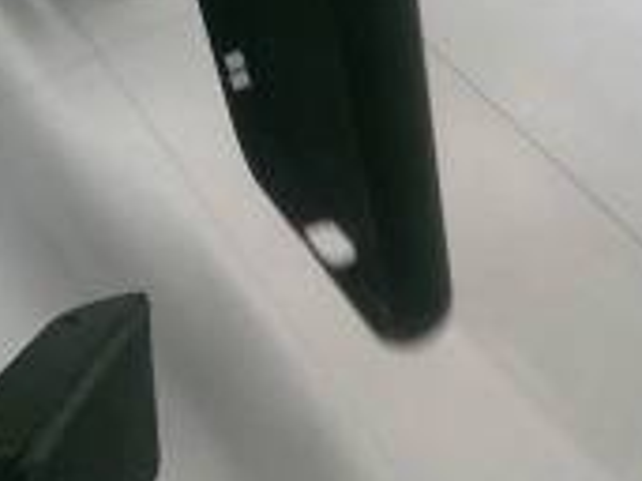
[INFO] point-to-point distance the surface at (x=583, y=125)–the surface at (x=50, y=84): 17.8 centimeters
[INFO] the surface at (x=482, y=355) depth value: 21.0 centimeters
[INFO] the surface at (x=13, y=306) z-depth: 23.6 centimeters
[INFO] the surface at (x=50, y=84) observed depth: 28.9 centimeters
[INFO] the surface at (x=583, y=125) depth: 25.1 centimeters
[INFO] the surface at (x=118, y=272) camera distance: 23.9 centimeters
[INFO] lens-to-surface at (x=249, y=204) distance: 24.8 centimeters
